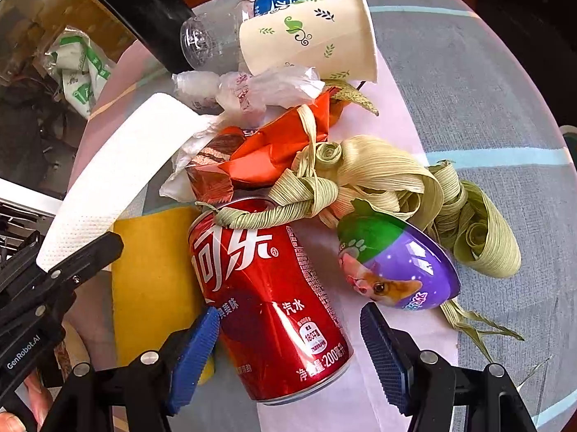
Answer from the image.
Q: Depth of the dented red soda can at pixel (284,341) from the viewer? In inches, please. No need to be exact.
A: 4 in
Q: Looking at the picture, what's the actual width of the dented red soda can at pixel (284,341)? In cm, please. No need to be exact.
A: 5 cm
